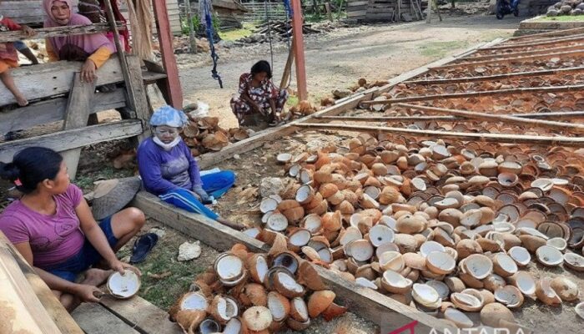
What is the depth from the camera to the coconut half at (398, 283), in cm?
239.5
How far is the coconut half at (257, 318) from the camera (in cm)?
214.6
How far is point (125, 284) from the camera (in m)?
2.514
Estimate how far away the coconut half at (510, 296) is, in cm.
235.9
